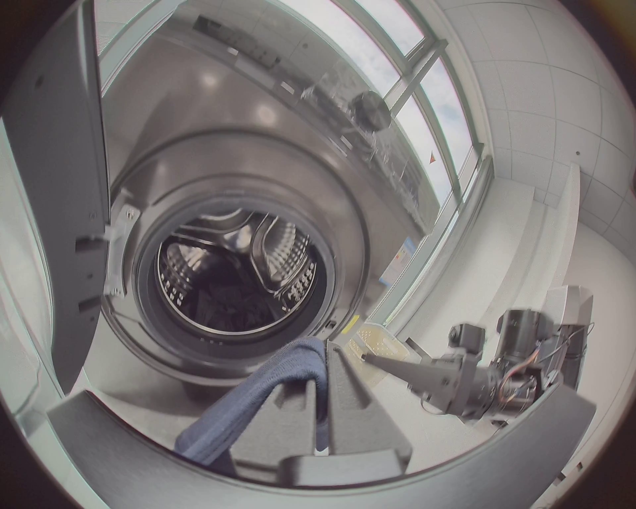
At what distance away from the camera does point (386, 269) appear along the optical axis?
35.2 cm

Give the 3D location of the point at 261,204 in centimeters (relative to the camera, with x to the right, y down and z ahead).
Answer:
(-6.6, -5.9, 19.7)

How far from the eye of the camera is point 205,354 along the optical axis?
10.06 inches

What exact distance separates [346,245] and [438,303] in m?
2.210

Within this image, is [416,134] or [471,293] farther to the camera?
[471,293]

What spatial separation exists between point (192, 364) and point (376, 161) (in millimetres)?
466

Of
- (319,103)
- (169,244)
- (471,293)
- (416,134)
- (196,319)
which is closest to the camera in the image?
(319,103)

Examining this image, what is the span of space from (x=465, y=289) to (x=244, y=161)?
2.492 m

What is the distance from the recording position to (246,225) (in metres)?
0.465

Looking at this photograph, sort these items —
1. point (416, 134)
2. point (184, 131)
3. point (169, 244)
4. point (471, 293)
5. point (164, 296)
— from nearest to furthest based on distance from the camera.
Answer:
point (184, 131) → point (164, 296) → point (169, 244) → point (416, 134) → point (471, 293)

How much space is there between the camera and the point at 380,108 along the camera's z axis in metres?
0.187

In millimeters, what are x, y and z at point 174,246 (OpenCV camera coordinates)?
(-413, -21, 410)

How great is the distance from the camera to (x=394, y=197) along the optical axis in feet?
0.895

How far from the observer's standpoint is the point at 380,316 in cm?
194.7

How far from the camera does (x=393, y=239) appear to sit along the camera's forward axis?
32.2cm

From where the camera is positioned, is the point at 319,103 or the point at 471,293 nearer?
the point at 319,103

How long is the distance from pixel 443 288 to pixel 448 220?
0.919m

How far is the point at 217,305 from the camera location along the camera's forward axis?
373 millimetres

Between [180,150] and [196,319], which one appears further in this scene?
[196,319]

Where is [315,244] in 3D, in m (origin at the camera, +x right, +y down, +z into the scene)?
(-0.002, -0.014, 0.253)

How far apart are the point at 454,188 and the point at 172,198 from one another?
8.886 feet

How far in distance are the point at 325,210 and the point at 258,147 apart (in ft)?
0.401

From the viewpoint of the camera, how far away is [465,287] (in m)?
1.699
